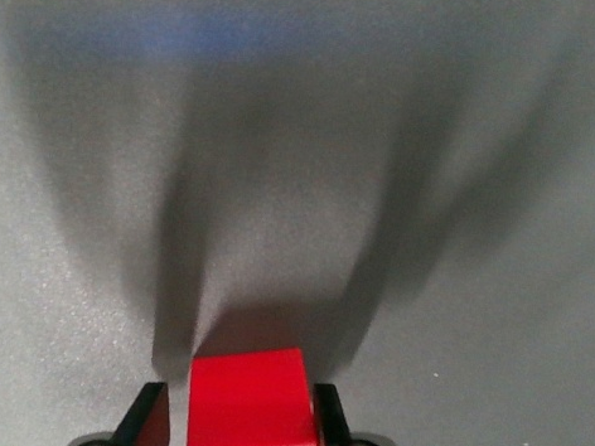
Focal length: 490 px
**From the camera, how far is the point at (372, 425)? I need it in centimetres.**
Looks like 18.3 cm.

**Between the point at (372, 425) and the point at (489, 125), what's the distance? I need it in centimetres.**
Somewhere around 11.8 cm.

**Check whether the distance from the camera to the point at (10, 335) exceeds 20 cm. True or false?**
False

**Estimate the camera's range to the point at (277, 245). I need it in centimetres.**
I'd estimate 13.6 cm.

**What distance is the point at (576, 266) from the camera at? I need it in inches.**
That's 6.0 in.

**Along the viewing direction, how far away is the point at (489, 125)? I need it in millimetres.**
Somewhere near 125 mm.

